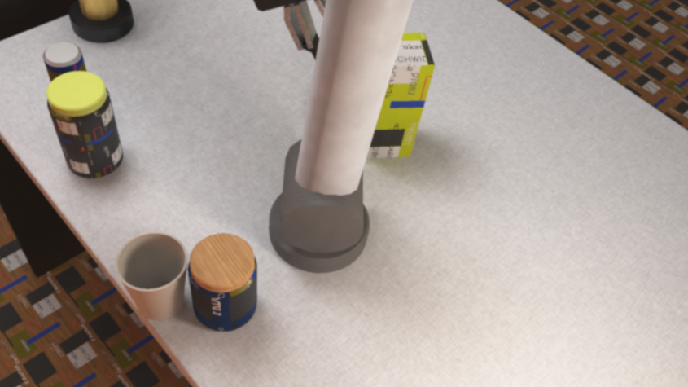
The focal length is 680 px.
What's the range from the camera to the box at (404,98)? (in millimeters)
997

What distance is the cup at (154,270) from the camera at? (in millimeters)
901

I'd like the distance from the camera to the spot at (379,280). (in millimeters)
959

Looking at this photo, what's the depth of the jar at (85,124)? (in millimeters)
920

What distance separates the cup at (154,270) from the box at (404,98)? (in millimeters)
426

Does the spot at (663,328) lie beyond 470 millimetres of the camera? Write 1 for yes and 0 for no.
1

